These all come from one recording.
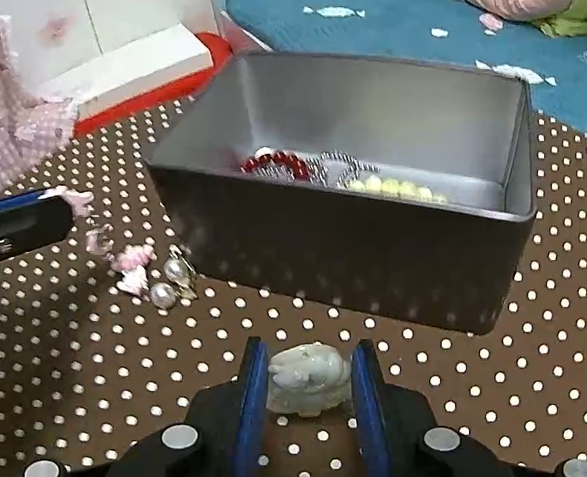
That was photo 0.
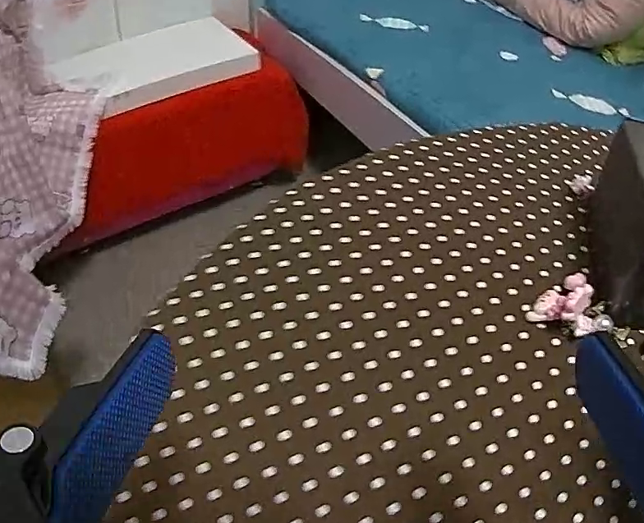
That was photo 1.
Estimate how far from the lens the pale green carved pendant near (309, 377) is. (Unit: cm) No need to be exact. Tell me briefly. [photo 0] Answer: Roughly 13 centimeters from the viewpoint.
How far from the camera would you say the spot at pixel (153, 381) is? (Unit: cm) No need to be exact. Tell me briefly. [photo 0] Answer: Estimated at 18 centimeters.
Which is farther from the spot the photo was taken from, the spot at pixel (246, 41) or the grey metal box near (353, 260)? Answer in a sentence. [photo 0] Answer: The spot at pixel (246, 41) sits farther back.
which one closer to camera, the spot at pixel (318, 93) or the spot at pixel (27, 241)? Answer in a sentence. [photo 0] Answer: The spot at pixel (27, 241) is closer.
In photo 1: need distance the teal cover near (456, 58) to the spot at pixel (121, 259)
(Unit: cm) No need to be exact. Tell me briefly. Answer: Looks like 91 centimeters.
